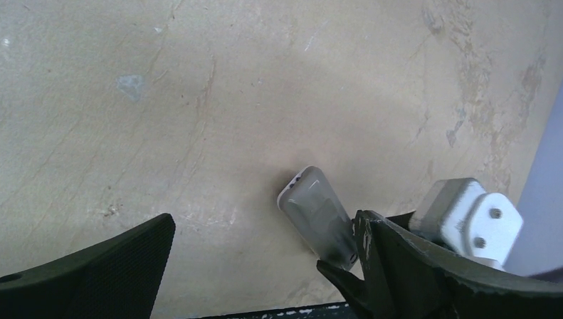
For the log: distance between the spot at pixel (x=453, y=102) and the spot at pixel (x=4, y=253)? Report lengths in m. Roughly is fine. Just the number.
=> 0.49
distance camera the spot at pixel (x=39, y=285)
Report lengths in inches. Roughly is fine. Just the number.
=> 3
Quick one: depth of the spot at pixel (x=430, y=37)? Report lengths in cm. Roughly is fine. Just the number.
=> 36
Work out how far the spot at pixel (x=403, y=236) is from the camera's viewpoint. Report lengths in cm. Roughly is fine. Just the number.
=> 11
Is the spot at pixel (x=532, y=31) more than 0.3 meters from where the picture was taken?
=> Yes.
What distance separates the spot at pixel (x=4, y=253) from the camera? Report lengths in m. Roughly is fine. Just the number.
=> 0.19
